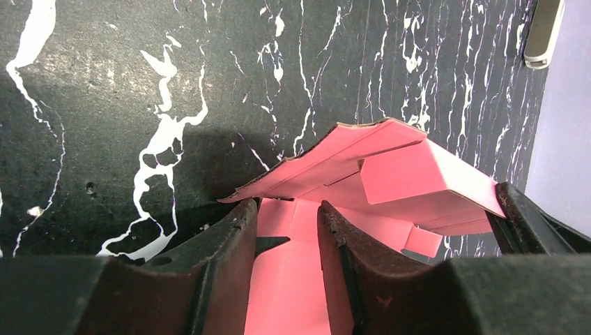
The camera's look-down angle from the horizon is 46 degrees.
